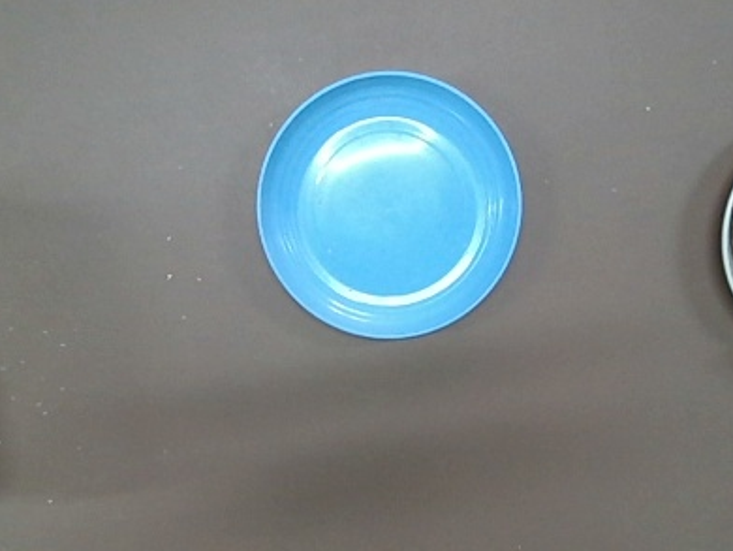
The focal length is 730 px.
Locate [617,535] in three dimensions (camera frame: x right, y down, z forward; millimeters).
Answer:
(212, 220, 602)

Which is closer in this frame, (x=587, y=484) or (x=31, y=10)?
(x=31, y=10)

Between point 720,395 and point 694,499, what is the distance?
0.298 ft

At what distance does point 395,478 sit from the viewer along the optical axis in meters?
0.593

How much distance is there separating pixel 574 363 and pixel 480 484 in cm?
12.6

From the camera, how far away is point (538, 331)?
585mm

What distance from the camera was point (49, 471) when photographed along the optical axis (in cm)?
58.7

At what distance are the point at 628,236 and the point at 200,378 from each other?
0.361 metres

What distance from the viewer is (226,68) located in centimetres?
56.2

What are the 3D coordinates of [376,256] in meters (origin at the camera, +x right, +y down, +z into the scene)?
(0.008, -0.014, 0.572)

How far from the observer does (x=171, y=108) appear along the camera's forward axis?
563 mm

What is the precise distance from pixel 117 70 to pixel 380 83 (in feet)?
0.656

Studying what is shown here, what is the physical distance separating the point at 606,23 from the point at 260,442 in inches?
16.74

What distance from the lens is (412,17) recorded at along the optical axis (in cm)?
56.1

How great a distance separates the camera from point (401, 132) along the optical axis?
0.562m

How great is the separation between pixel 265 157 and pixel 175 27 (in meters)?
0.118

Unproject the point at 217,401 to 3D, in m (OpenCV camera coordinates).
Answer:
(-0.121, 0.103, 0.585)

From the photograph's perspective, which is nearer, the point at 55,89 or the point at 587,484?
the point at 55,89

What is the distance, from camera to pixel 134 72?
56.0 cm

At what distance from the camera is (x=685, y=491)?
23.62 inches
